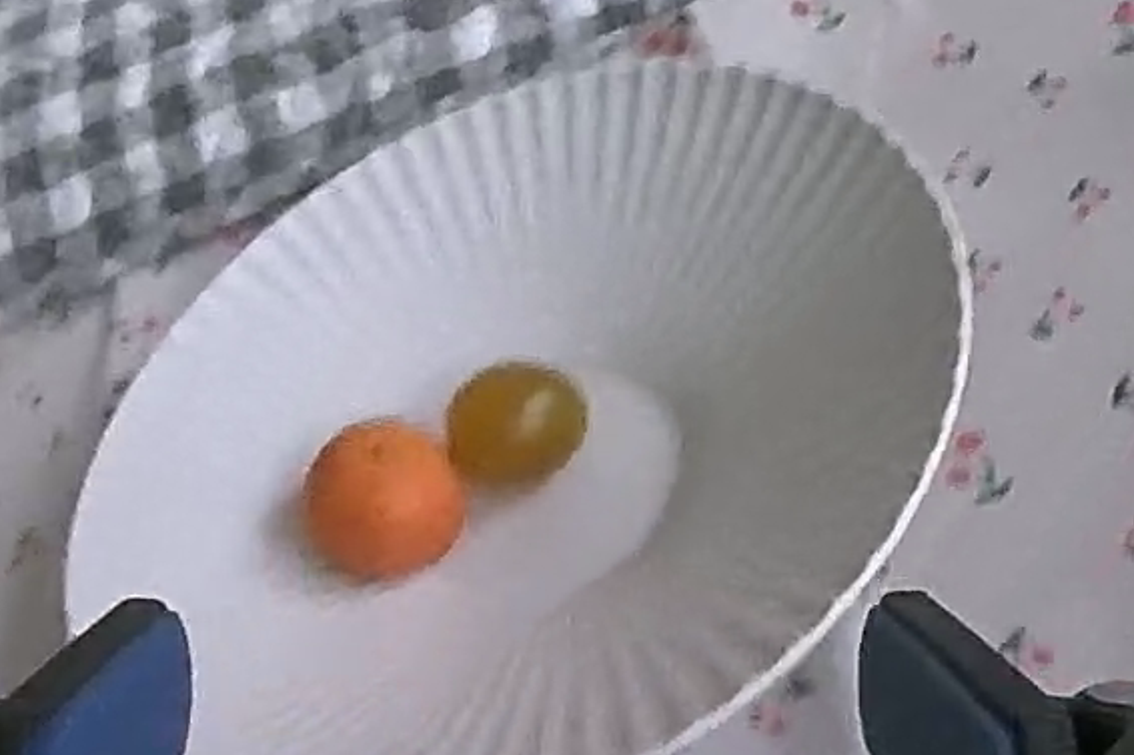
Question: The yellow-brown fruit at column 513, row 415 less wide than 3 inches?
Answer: Yep

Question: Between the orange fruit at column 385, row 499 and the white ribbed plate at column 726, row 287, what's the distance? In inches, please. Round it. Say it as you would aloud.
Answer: Four inches

